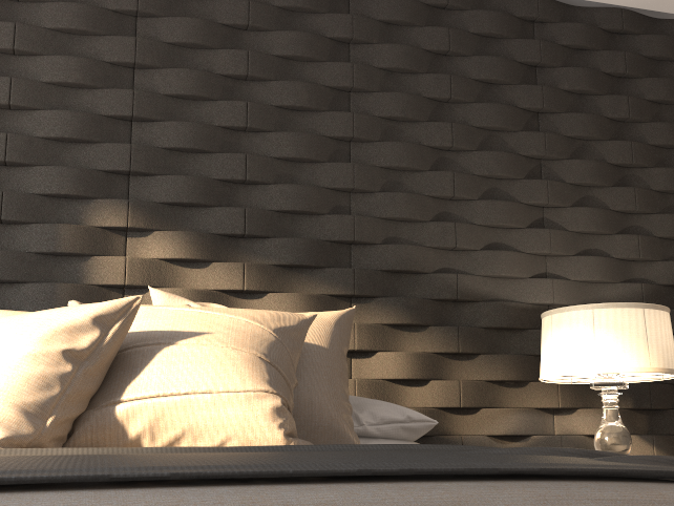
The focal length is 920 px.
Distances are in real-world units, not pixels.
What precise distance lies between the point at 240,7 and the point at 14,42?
2.64ft

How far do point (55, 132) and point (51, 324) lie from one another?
1313 millimetres

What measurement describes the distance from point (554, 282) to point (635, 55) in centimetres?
110

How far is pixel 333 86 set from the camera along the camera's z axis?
3.49 m

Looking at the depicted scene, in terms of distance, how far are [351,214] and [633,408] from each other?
1335mm

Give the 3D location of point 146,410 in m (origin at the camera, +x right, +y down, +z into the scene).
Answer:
(-0.42, 0.35, 2.04)

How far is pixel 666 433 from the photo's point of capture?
357 centimetres

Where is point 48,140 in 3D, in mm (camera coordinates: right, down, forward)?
(-976, -383, 3184)

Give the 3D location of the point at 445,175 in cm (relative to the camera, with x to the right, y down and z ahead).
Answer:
(42, -30, 352)

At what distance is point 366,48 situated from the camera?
11.7 feet

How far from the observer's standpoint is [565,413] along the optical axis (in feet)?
11.4

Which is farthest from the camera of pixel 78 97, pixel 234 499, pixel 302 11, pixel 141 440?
pixel 302 11

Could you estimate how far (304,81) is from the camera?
3.49 m

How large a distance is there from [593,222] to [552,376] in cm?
88

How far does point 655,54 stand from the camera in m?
3.91

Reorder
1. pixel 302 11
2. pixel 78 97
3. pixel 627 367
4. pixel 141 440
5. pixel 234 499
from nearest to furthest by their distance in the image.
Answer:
pixel 234 499
pixel 141 440
pixel 627 367
pixel 78 97
pixel 302 11

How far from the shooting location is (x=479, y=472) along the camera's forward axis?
1293 millimetres

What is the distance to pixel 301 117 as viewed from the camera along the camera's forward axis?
345 centimetres

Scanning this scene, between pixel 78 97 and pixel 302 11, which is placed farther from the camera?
pixel 302 11

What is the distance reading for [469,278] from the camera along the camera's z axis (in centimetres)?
346

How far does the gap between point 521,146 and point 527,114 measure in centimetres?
15

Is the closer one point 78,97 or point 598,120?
point 78,97

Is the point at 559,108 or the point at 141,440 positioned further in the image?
the point at 559,108
